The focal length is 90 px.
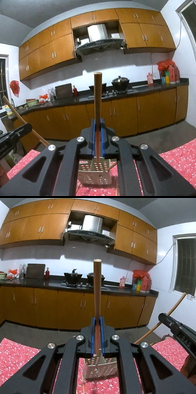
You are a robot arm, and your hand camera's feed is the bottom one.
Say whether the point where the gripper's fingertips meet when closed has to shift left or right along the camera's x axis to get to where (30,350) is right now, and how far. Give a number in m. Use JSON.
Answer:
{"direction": "left", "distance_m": 0.332}

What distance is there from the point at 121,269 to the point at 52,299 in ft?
5.04

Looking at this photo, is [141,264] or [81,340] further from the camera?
[141,264]

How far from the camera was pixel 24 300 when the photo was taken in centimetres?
110.0

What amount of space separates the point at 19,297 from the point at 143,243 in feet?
8.30

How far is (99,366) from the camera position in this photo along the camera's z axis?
0.22m

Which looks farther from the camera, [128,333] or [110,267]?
[110,267]

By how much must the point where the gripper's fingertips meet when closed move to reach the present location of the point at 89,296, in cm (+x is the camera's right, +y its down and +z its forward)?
(-12.4, -3.2, 123.3)

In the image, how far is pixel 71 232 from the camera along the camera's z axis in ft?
3.80

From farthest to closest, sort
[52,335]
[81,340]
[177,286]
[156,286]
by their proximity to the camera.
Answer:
[156,286]
[177,286]
[52,335]
[81,340]

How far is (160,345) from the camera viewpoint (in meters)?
0.49

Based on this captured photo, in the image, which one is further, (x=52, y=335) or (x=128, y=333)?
(x=128, y=333)

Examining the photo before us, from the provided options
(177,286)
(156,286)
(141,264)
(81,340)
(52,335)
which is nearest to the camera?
(81,340)

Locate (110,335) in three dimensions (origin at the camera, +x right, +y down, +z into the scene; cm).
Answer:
(1.2, 3.8, 8.2)

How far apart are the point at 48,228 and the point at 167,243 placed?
7.805ft

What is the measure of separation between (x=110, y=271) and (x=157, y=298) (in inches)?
47.81

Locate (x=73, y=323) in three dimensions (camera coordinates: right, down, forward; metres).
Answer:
(-0.387, 0.445, 1.421)

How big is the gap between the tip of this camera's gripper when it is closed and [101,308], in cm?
135.5

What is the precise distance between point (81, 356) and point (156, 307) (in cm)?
216.1

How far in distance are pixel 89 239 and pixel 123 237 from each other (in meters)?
0.62

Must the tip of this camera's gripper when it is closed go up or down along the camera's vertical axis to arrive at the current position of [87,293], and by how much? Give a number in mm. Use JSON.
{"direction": "up", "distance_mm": 73}

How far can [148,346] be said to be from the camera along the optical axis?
0.06m

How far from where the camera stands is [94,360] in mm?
281

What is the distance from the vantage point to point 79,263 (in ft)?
5.69

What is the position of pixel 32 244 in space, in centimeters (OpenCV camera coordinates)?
(-129.2, -101.6, 129.9)

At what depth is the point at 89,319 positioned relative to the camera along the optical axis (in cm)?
147.4

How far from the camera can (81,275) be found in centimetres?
149.1
